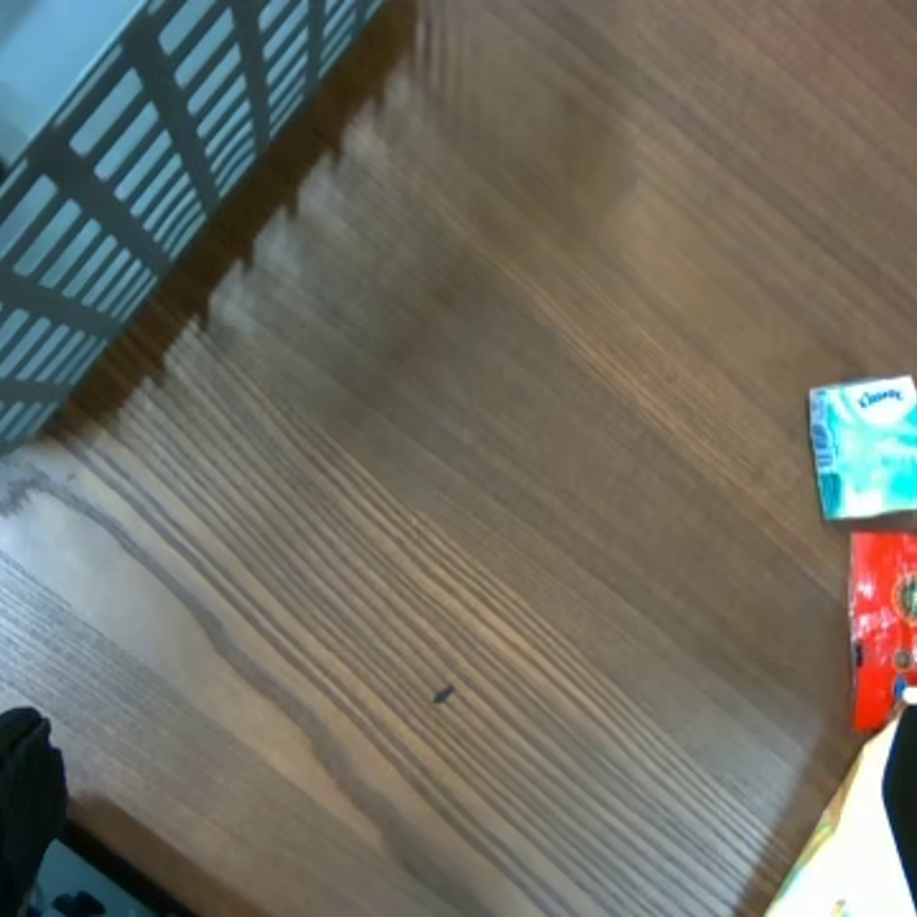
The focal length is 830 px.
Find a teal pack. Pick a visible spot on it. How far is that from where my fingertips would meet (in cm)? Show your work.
Where the fingertips would meet: at (467, 754), depth ≈ 9.5 cm
Teal pack: at (867, 429), depth ≈ 43.8 cm
Ahead = object depth - fingertip depth = 43.8 - 9.5 = 34.3 cm
Right of the fingertips ≈ 20.9 cm
Down from the fingertips ≈ -5.1 cm
Total distance = √(ahead² + right² + down²) = √(34.3² + 20.9² + (-5.1)²) = 40.5 cm
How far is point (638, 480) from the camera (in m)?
0.45
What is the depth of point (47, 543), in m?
0.41
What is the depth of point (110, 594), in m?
0.42
